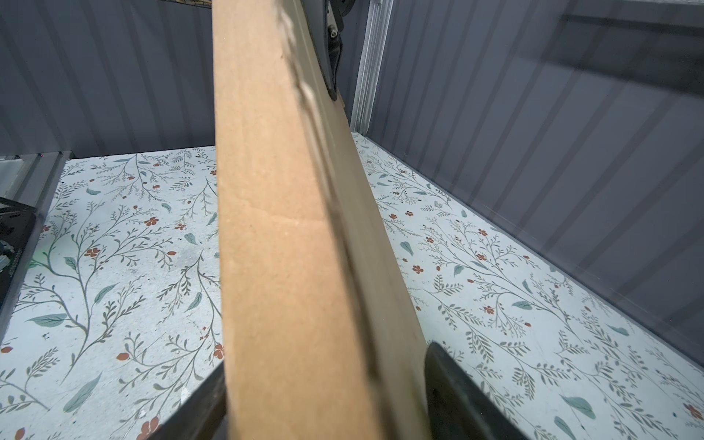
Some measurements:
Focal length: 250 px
> From where the camera is, is pixel (497, 419) the more distant one compared to pixel (171, 62)?
no
> From where the camera is, is pixel (266, 218) the more distant one compared to pixel (546, 396)?
no
> From where the camera is, is pixel (518, 396) the more distant one compared to pixel (565, 164)?
no
> I want to know how far pixel (88, 175) is from the camera. A rough figure will do.
0.43m
> how far is it pixel (266, 218) to pixel (171, 62)
A rough figure will do.
0.63m
> How far are pixel (565, 164) and pixel (88, 175) from each other? A rough figure will do.
0.86m
> Length of the straight line joining pixel (518, 396) and pixel (546, 396)? A rough figure will do.
0.03m
